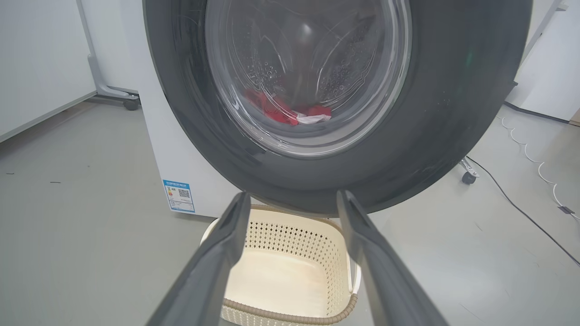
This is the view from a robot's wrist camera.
Which is closer to where the photo was taken from, pixel x=323, y=295 or pixel x=67, y=194? pixel x=323, y=295
From pixel x=175, y=191, how far is pixel x=518, y=231, in inches? Leave out the unit. 45.6
Going by depth from the camera, is pixel x=215, y=67 the nearer one relative to pixel x=518, y=231? Yes.
I'm wondering how far pixel x=323, y=295 is from pixel x=215, y=67. Use inches. Leave out the unit. 19.9
Which of pixel x=175, y=191 or pixel x=176, y=148 is the shorter distance from the camera? pixel x=176, y=148
What is the depth value of pixel x=64, y=272, in inches? Leave out the unit. 17.3
